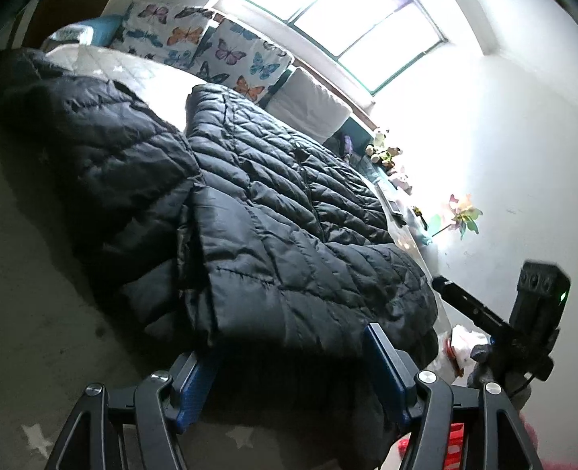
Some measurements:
Q: Does the photo show a white cushion? Return a boolean.
A: true
